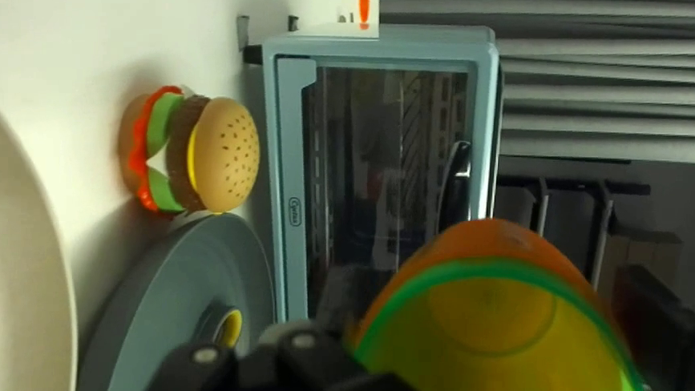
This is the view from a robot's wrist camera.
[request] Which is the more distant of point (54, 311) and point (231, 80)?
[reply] Point (231, 80).
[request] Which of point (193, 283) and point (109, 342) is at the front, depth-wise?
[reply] Point (109, 342).
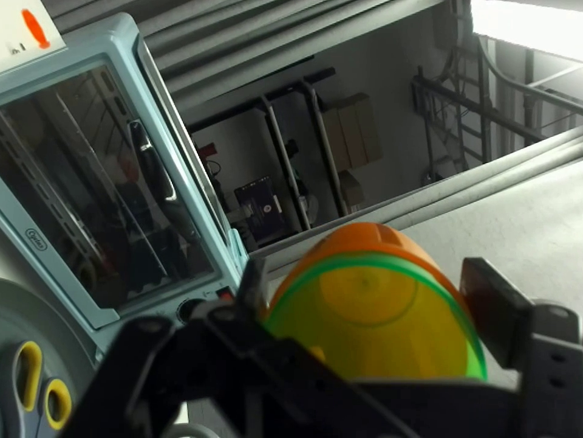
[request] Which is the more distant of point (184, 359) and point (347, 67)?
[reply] Point (347, 67).
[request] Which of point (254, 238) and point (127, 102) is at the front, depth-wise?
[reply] Point (127, 102).
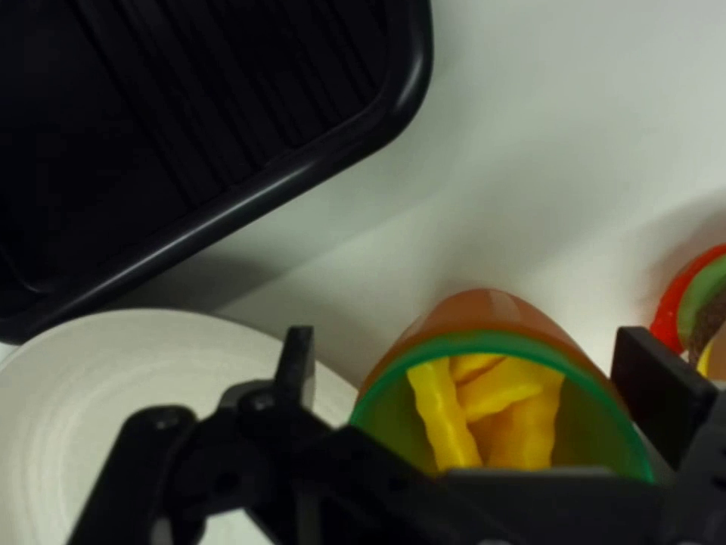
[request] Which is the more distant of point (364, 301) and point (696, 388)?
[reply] Point (364, 301).
